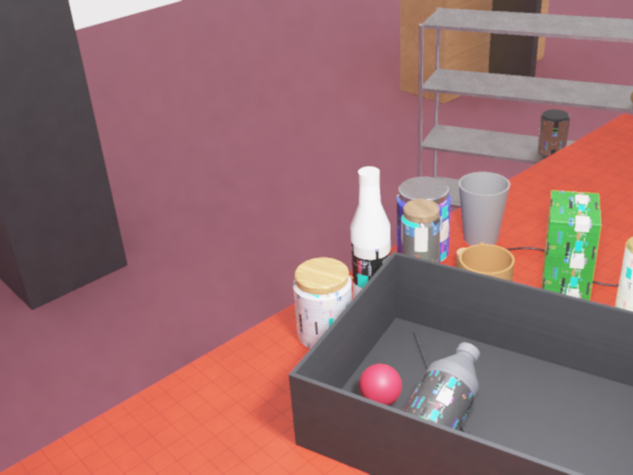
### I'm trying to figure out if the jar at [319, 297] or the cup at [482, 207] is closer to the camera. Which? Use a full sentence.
Of the two, the jar at [319, 297] and the cup at [482, 207], the one nearest the camera is the jar.

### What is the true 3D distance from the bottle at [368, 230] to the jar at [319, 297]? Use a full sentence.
The distance separating the bottle at [368, 230] and the jar at [319, 297] is roughly 0.13 m.

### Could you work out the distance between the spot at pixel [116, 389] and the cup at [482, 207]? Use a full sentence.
The straight-line distance between the spot at pixel [116, 389] and the cup at [482, 207] is 1.31 m.

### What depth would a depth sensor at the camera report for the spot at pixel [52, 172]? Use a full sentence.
In this image, the depth of the spot at pixel [52, 172] is roughly 2.42 m.

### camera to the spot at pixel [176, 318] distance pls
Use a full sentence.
The camera sees the spot at pixel [176, 318] at a depth of 2.48 m.

